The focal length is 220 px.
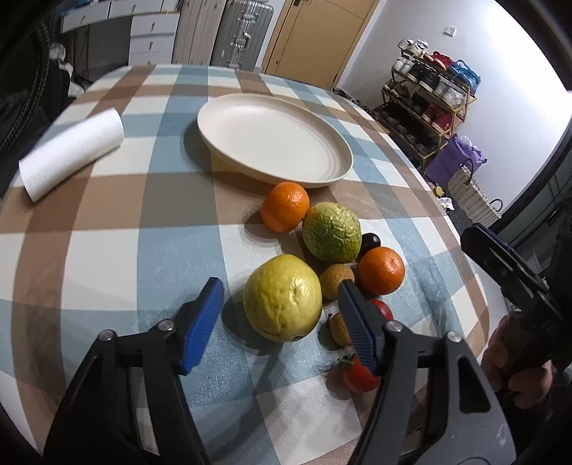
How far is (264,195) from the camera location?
0.21m

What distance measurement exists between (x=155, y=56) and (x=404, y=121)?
1.96 meters

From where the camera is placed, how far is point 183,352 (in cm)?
6.3

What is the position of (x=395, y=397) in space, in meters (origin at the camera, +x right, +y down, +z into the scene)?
(0.032, 0.047, 0.040)

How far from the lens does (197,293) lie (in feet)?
0.44

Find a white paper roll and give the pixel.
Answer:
[72, 159]

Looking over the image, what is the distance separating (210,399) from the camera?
96 mm

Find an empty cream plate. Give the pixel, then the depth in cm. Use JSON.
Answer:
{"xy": [271, 142], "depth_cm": 26.3}

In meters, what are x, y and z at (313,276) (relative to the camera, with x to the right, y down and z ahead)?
(0.019, 0.029, 0.119)

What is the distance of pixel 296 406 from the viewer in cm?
10.7

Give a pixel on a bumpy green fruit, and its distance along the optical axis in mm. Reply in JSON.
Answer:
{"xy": [330, 233], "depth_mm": 154}

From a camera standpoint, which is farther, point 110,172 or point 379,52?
point 379,52

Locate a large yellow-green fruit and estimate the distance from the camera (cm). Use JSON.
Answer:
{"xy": [282, 302], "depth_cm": 10.5}

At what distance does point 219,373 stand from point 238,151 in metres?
0.21

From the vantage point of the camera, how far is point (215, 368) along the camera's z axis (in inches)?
4.31

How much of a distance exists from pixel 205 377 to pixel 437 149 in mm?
1730

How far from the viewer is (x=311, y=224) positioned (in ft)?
0.53

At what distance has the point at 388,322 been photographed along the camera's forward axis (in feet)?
0.24

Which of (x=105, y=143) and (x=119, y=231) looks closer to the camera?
(x=119, y=231)

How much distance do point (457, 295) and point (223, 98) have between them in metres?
0.43

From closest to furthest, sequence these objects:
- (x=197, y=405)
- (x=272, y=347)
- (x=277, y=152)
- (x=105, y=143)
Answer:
(x=197, y=405) → (x=272, y=347) → (x=105, y=143) → (x=277, y=152)
